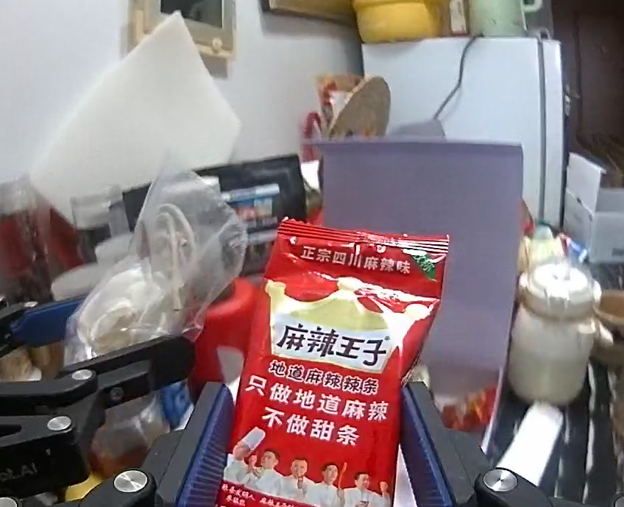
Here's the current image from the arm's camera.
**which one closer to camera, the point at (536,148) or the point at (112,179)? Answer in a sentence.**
Pretty sure it's the point at (112,179).

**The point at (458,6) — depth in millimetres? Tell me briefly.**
About 1111 mm.

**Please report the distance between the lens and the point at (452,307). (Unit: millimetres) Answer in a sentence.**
Its depth is about 463 mm.

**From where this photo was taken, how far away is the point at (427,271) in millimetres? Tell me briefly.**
135 mm.

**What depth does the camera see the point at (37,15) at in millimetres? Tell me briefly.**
419 mm, roughly.

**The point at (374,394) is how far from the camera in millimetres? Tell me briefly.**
110 mm, roughly.

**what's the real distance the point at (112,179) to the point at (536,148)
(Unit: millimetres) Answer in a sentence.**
They're about 941 mm apart.

